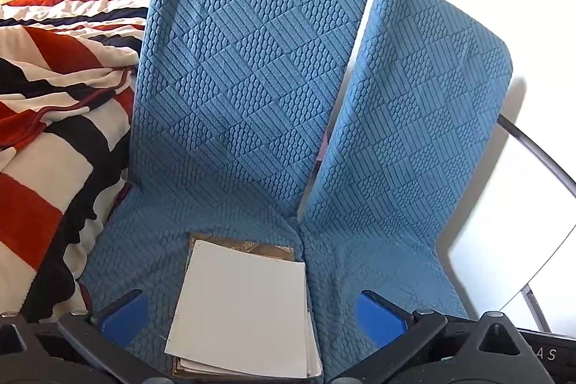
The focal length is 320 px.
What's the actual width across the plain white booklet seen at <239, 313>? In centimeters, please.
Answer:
17.5 cm.
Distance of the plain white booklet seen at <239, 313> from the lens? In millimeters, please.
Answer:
417 mm.
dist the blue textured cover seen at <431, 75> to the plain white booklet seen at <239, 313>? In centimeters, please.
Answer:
52.2 cm.
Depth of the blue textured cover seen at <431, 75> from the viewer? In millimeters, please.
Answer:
485 mm.
